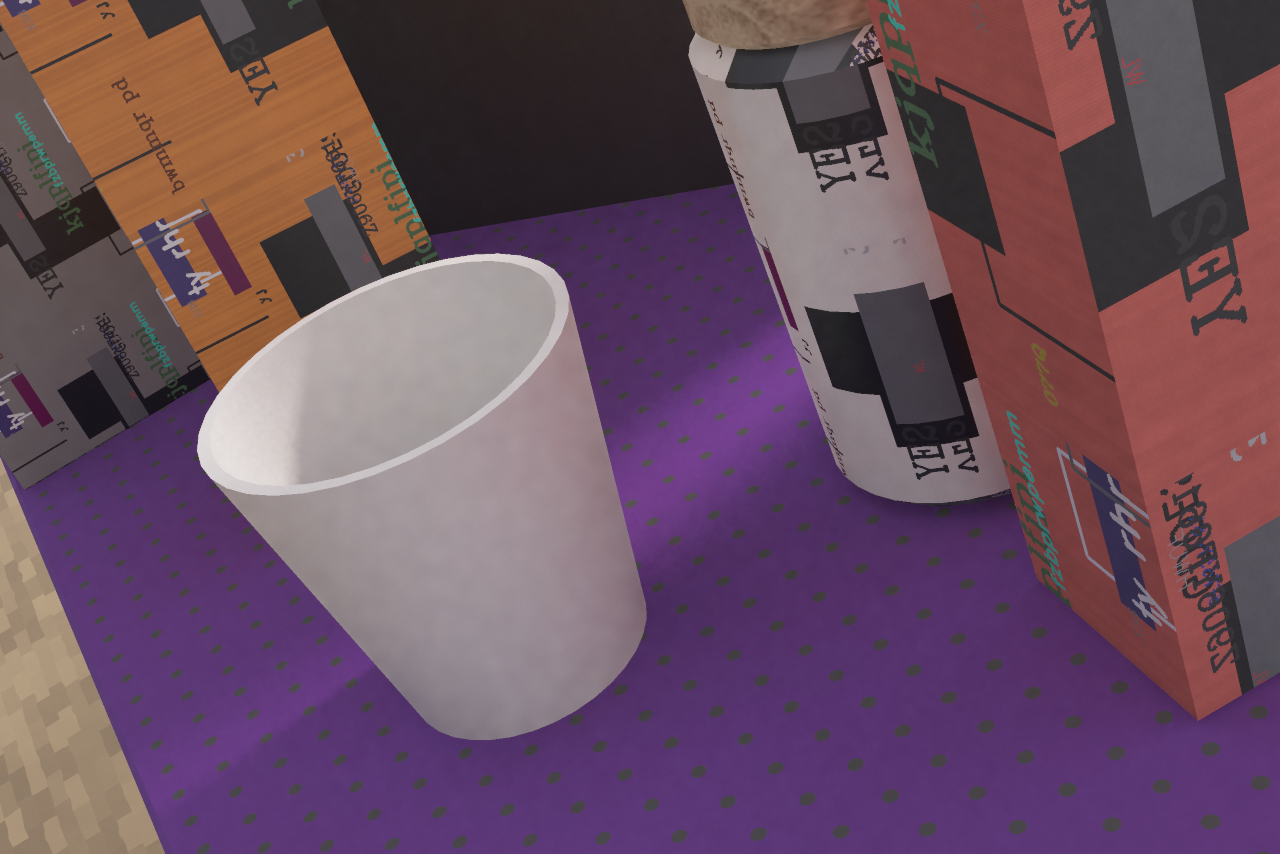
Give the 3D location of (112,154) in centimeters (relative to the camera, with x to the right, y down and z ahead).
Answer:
(-13.0, -6.7, 41.5)

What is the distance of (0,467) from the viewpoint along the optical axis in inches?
83.58

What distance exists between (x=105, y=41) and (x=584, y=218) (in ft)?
0.722

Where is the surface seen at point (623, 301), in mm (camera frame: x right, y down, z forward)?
(-5, -40, 534)

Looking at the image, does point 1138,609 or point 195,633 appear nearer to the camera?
point 1138,609

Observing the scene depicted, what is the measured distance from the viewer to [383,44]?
58.3 cm

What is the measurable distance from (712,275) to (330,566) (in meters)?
0.213

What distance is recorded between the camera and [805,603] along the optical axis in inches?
15.15

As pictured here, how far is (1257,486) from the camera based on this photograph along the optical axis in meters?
0.297

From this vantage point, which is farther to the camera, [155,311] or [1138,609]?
[155,311]

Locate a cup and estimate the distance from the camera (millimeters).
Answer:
(458,521), 340 millimeters

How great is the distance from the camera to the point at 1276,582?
30.9 centimetres

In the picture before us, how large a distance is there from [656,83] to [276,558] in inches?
7.96

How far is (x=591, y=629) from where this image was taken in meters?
0.375

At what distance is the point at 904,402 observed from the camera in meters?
0.373

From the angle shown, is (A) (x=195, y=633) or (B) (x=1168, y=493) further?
(A) (x=195, y=633)

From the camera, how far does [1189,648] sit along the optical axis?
30.8 cm

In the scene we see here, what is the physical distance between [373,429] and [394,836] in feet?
0.320
